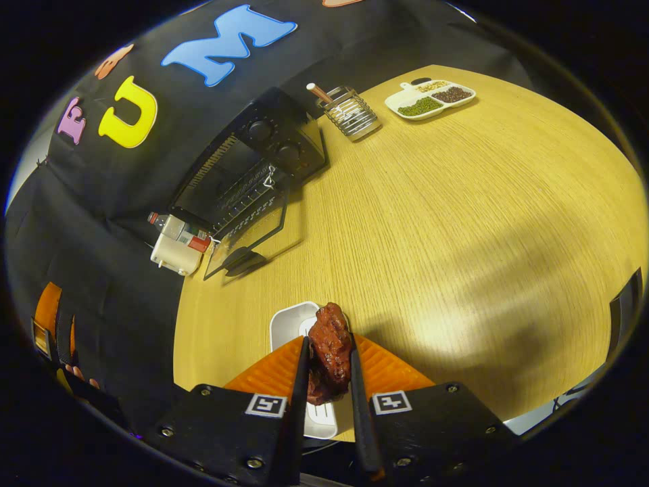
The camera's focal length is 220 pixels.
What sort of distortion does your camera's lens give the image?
Wide-angle fisheye distortion

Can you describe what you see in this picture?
A gripper holds a reddish-brown piece of what looks like meat over a white tray on a wooden table, with an open black toaster oven, a metal holder and a divided dish further back, and colourful letters on a dark backdrop.

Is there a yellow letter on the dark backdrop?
Yes, there is a yellow letter U on the dark backdrop.

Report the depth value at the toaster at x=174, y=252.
That's 52.3 cm.

